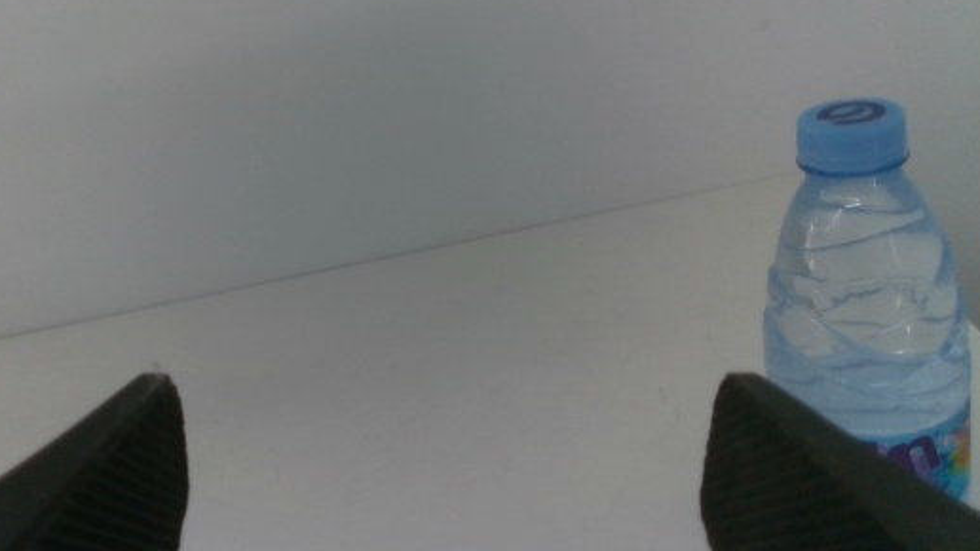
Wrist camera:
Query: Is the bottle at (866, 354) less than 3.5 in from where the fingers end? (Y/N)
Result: N.
